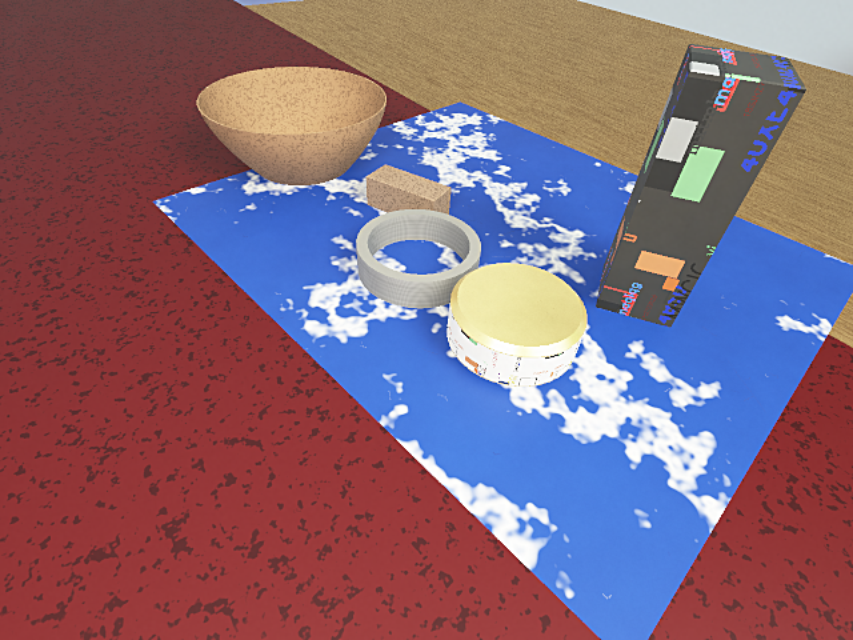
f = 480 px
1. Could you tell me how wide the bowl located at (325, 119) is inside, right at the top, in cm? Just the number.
16.5
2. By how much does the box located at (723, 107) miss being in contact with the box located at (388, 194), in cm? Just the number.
13.8
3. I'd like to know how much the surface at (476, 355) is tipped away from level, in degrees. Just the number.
90
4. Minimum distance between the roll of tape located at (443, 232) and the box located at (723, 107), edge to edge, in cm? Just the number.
8.9
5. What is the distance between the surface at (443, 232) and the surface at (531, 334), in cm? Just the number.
14.4
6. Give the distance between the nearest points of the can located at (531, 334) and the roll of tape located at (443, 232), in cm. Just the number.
0.8
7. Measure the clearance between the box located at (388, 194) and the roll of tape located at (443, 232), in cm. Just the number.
0.7
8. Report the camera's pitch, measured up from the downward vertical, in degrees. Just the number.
46
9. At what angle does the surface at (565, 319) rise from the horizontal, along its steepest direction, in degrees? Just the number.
0
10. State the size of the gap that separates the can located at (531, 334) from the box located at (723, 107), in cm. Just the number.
3.3
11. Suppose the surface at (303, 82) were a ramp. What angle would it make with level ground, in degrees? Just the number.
69
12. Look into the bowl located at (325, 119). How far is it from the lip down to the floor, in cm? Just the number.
6.3
